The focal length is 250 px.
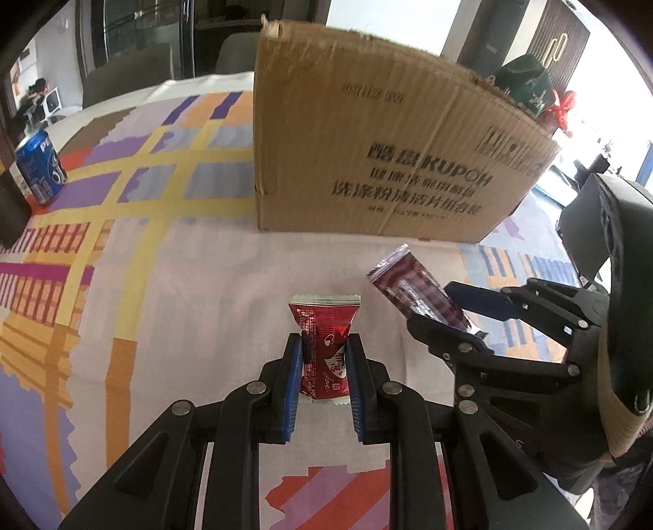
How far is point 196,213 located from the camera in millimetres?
198

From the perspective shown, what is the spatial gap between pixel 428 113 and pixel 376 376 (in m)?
0.134

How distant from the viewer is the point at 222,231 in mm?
193

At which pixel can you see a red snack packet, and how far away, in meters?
(325, 345), 0.114 meters

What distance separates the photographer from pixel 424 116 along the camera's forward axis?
0.358ft

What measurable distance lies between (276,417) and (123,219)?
0.238 metres

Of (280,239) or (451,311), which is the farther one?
(280,239)

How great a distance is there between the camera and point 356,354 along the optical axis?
102 mm

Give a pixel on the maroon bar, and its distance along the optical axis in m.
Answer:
(412, 286), 0.159 m

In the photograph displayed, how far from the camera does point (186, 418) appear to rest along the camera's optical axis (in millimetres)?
60

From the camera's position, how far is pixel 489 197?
16.7 centimetres

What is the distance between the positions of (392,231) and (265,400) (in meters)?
0.176

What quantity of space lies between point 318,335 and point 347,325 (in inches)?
0.58

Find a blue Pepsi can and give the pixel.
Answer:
(38, 168)

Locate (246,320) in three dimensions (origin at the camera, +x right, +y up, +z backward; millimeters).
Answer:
(-52, -29, -162)

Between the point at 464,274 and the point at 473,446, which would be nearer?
the point at 473,446

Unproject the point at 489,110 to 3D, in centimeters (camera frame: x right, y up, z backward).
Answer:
(9.7, 9.7, -9.8)

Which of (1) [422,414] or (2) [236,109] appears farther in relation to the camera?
(2) [236,109]

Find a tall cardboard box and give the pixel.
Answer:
(387, 143)

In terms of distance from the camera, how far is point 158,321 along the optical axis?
149 mm

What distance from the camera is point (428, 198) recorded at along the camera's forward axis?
171 mm

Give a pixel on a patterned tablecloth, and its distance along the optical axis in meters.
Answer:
[142,244], 0.174 meters
